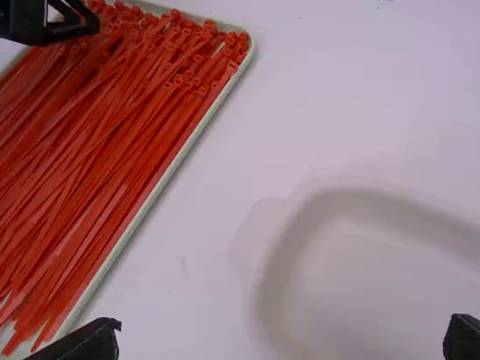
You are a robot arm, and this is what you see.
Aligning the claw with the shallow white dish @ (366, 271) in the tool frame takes 6.2 cm to the right and 8.0 cm down.
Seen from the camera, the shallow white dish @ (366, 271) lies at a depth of 25.7 cm.
